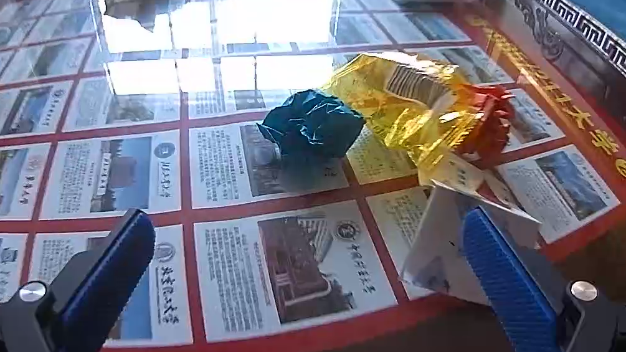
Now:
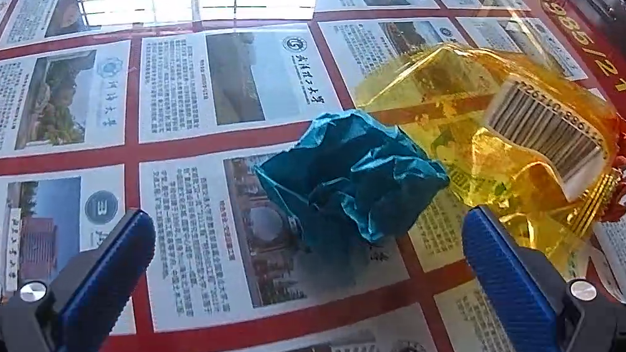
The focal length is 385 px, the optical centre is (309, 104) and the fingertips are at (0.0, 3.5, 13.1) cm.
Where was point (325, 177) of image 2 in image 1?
[292, 118]
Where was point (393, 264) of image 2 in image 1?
[339, 178]
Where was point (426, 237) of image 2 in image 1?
[362, 166]
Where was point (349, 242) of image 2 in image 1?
[309, 161]
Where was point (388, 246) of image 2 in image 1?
[336, 167]
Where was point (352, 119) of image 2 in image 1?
[309, 91]
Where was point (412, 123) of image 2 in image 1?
[354, 102]
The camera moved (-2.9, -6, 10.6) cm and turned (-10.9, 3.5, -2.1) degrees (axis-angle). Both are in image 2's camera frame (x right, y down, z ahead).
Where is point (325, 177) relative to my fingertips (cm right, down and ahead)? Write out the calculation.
Same point in image 1: (292, 118)
Lens distortion: small
Corrected for the turn = (292, 118) rotated by (10.9, -3.5, 2.1) degrees = (269, 43)
Parallax in y = 43 − 177 = -134 px
Pixels from centre = 43 − 104 = -61 px
Depth = (focal length × move down − pixels from centre × move ahead) ÷ parallax = (385 × (-6) − (-61) × 10.6) ÷ (-134) = (-2310 − (-646.6)) ÷ (-134) = -1663.4 ÷ (-134) = 12.4 cm
Right of the camera = (x − centre x) × depth ÷ focal length = (325 − 309) × 12.4 ÷ 385 = 0.5 cm
Down from the camera = (y − centre y) × depth ÷ focal length = (177 − 104) × 12.4 ÷ 385 = 2.4 cm
From the fingertips = (right, down, depth) − fingertips = (0.5, 2.4, 12.4) − (0.0, 3.5, 13.1) = (0.5, -1.1, -0.7) cm
Would the fingertips close on that exact spot? maybe
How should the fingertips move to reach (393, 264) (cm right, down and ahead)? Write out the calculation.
Same point in image 1: (339, 178)
Lens distortion: noticeable, but triangulation still works here
Corrected for the turn = (339, 178) rotated by (10.9, -3.5, 2.1) degrees = (314, 104)
Parallax in y = 104 − 264 = -160 px
Pixels from centre = 104 − 104 = 0 px
Depth = (focal length × move down − pixels from centre × move ahead) ÷ parallax = (385 × (-6) − 0 × 10.6) ÷ (-160) = (-2310 − 0) ÷ (-160) = -2310 ÷ (-160) = 14.4 cm
Right of the camera ≈ 3.4 cm
Down from the camera ≈ 6.5 cm
From the fingertips = (right, down, depth) − fingertips = (3.4, 6.5, 14.4) − (0.0, 3.5, 13.1) = (3.4, 3.0, 1.3) cm
Would the fingertips close on that exact spot? no
